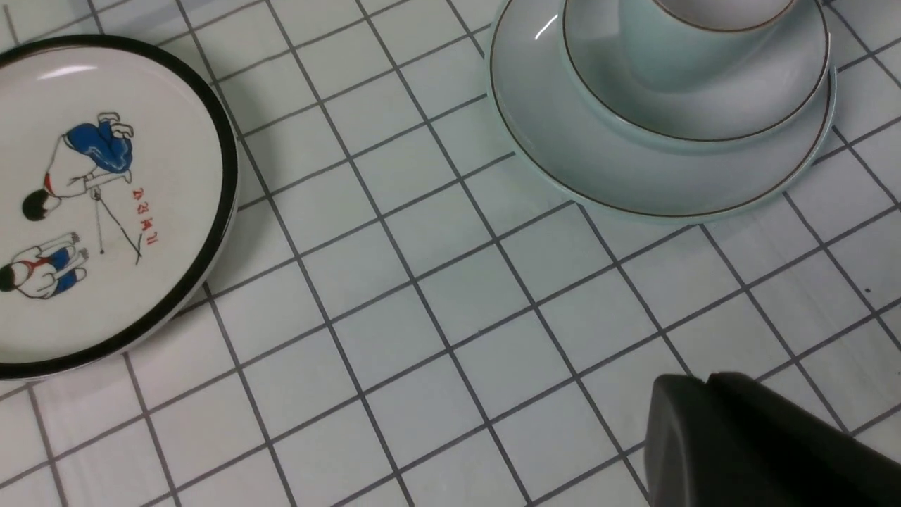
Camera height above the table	307 mm
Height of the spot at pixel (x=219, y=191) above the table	18 mm
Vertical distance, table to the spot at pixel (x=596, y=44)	20 mm
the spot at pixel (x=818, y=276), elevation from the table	0 mm
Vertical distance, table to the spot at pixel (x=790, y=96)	39 mm
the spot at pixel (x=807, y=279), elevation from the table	0 mm
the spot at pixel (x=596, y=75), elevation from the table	20 mm
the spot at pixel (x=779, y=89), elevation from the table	32 mm
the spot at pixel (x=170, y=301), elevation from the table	23 mm
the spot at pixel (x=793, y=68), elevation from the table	38 mm
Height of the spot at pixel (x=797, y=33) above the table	40 mm
